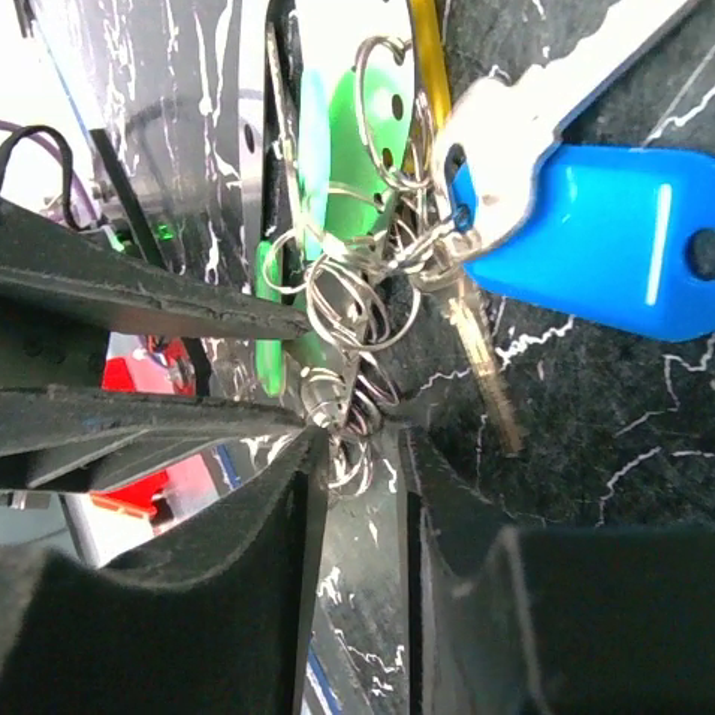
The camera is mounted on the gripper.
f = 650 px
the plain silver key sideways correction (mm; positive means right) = +24
